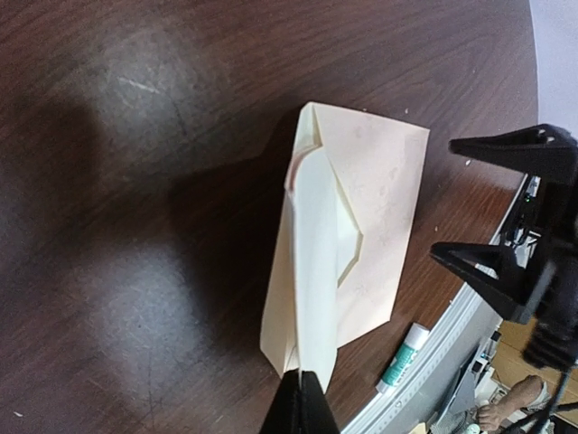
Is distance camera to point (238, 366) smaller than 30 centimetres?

Yes.

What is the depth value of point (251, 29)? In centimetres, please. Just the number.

10.6

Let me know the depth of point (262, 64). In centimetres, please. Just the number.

11.5

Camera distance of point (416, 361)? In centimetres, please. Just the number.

34.5

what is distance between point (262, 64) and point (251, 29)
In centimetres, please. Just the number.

1.6

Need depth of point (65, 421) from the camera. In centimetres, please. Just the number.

10.2

